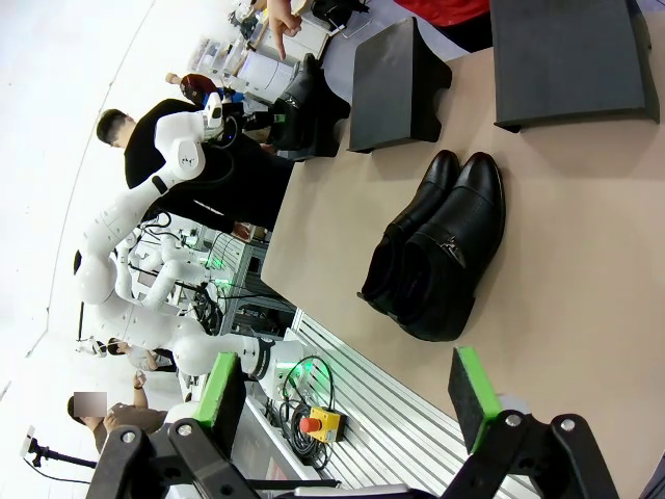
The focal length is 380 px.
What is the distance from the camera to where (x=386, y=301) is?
20.66 inches

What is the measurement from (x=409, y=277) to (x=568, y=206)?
22.4 centimetres

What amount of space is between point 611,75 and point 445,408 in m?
0.463

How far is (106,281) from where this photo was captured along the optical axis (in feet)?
2.676

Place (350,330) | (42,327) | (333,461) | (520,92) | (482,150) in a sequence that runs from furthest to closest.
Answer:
(42,327), (333,461), (350,330), (482,150), (520,92)

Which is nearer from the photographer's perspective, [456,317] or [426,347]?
[456,317]

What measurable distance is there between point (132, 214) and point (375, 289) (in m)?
0.651

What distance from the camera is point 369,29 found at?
9.820 ft

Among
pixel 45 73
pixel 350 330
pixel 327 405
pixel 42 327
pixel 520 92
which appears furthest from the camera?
pixel 42 327

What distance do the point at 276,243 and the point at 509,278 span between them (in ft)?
2.808

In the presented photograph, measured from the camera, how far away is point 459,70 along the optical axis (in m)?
0.625

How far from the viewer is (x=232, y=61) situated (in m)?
3.660

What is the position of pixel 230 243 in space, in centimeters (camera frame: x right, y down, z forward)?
(-68.4, -8.6, 243.5)

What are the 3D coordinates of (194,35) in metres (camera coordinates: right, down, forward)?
(-1.748, -2.787, 3.962)

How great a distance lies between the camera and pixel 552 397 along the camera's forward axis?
34.7 centimetres

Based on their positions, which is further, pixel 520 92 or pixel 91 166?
pixel 91 166

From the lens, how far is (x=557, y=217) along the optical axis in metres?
0.401

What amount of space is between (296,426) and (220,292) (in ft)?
4.116

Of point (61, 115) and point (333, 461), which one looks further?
point (61, 115)

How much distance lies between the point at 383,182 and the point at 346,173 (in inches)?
7.02

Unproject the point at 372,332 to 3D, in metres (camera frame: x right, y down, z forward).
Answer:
(0.070, 0.135, 0.662)

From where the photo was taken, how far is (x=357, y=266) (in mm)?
757

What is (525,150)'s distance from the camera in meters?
0.464
